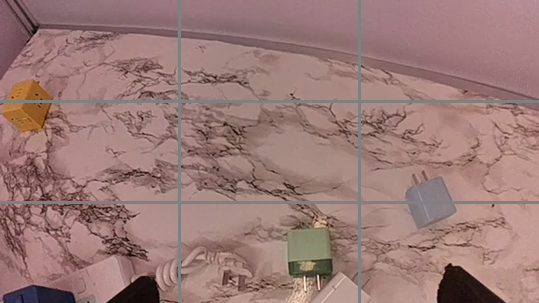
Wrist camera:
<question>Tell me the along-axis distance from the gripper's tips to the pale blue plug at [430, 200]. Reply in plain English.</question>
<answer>About 18.1 centimeters along the axis.</answer>
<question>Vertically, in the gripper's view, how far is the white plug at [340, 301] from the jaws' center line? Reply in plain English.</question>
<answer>Offset is 16.2 centimeters down.</answer>
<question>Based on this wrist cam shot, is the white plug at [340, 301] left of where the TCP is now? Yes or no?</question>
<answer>no</answer>
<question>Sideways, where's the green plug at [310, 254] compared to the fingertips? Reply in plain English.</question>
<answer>Something like 1.7 centimeters to the right.</answer>
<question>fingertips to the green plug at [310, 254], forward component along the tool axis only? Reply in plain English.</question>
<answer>Still 14.7 centimeters.</answer>
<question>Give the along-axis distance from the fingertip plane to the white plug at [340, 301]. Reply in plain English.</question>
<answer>The white plug at [340, 301]: 10.8 centimeters.</answer>
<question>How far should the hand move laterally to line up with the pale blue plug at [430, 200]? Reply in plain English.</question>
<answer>Should be 14.1 centimeters to the right.</answer>
